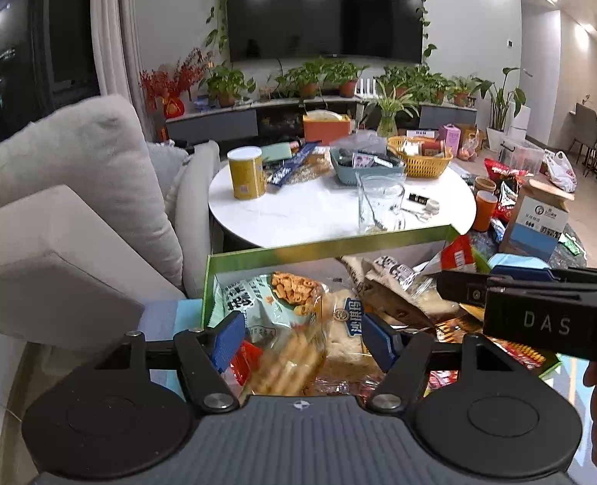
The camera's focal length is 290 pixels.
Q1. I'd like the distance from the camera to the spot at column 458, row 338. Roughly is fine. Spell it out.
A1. one hundred seventy-nine millimetres

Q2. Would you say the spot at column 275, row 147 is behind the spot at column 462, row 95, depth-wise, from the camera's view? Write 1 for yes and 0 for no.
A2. 0

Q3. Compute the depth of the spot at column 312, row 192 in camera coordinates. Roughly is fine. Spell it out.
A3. seven hundred nineteen millimetres

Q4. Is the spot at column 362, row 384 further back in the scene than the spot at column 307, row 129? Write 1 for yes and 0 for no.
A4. 0

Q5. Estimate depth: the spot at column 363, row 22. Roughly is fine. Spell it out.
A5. one thousand seven hundred nineteen millimetres

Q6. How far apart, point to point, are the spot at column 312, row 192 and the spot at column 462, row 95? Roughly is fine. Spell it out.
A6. two thousand two hundred ninety-two millimetres

